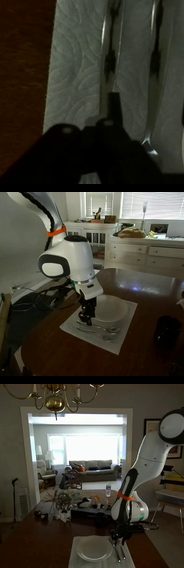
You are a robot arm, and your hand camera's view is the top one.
Measure the straight-line distance from the fork located at column 111, row 43 to the spot at pixel column 16, row 90. (in centimetres) Answer in JSON.
Answer:
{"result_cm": 8}
If I'm looking through this camera, how far away is the fork located at column 111, row 43 in centimetres? Answer in JSON.
Answer:
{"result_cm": 20}
What is the distance between the camera and the spot at pixel column 156, row 87 in centimetres? Answer in JSON.
Answer:
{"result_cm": 21}
please estimate depth for the spot at pixel column 32, row 74
(in centimetres) Answer in JSON.
Answer:
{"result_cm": 21}
What's the camera's distance to the spot at pixel column 128, row 153 in centimetres? Answer in JSON.
Answer:
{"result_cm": 10}
What is the distance between the camera and the spot at pixel column 153, row 34 in centimetres? Answer in JSON.
Answer:
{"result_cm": 20}
Is the spot at pixel column 152, row 168 in front of the spot at pixel column 16, row 90, as seen from the camera? Answer in JSON.
Answer:
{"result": true}
Measure the spot at pixel column 6, row 4 to the spot at pixel column 152, row 168, straight line. (in centimetres) Answer in JSON.
Answer:
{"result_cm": 15}
